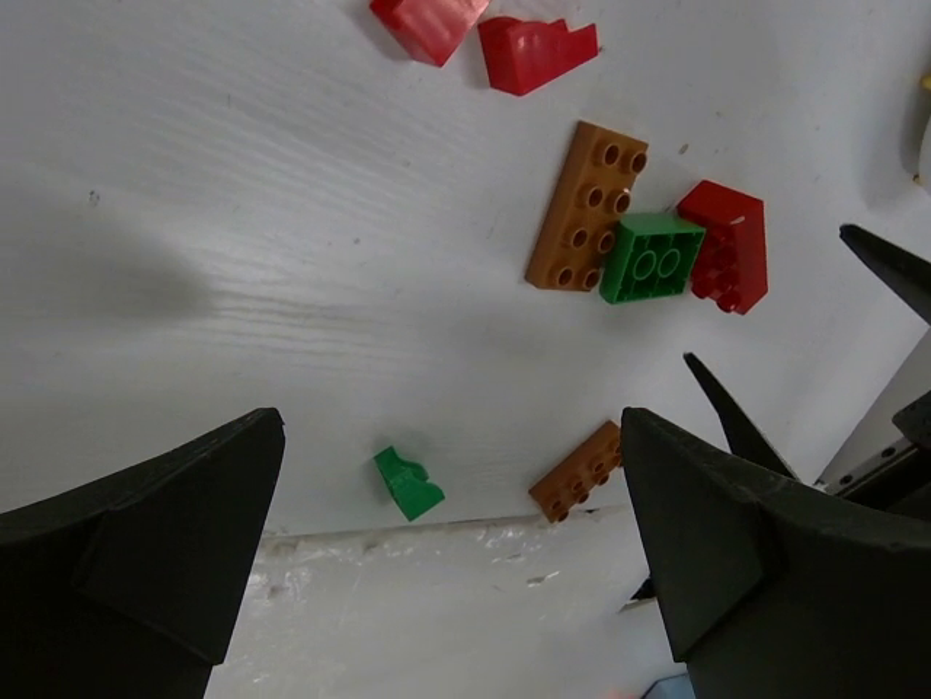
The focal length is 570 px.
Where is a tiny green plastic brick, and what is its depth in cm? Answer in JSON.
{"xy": [650, 261], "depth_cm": 23.9}
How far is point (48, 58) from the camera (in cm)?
11.9
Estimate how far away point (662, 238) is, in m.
0.24
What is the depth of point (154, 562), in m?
0.09
